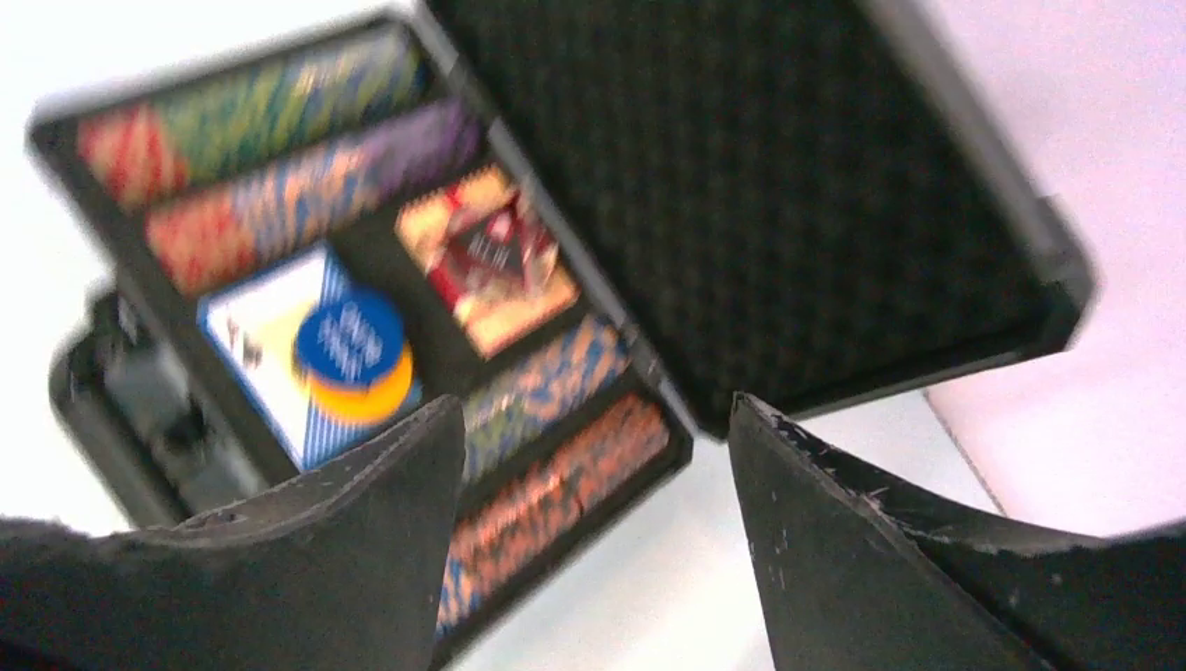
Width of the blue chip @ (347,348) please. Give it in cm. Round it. Approximately 5 centimetres.
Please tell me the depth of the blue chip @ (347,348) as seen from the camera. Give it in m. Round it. Approximately 0.29 metres.
